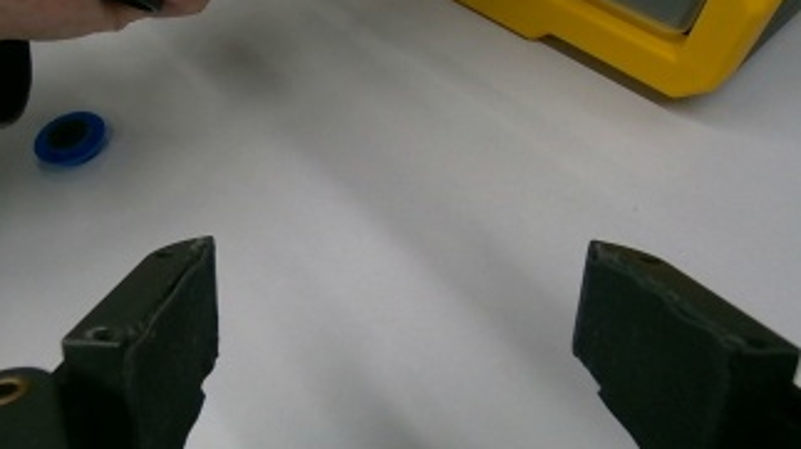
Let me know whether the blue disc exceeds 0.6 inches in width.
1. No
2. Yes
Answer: 2
